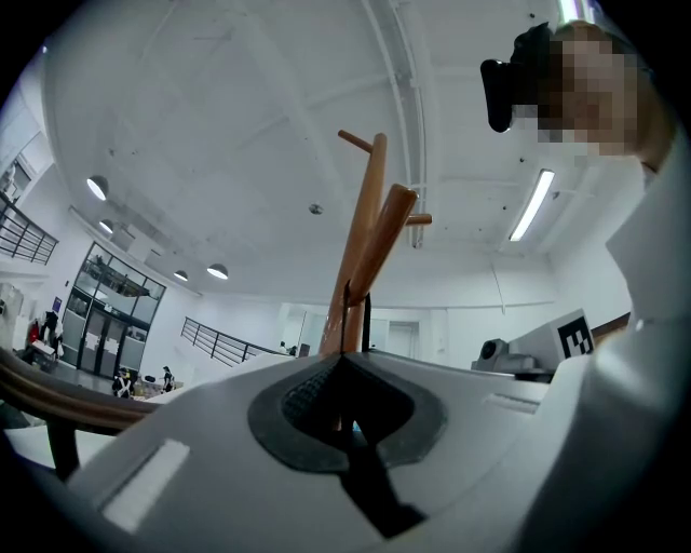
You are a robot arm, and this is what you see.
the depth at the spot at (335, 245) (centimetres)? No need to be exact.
Around 381 centimetres.
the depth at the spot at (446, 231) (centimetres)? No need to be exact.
Around 280 centimetres.
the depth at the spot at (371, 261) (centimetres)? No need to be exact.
Around 13 centimetres.
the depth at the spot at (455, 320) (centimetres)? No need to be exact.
Around 245 centimetres.
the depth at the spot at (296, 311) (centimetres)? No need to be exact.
Around 503 centimetres.
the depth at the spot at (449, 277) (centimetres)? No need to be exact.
Around 273 centimetres.
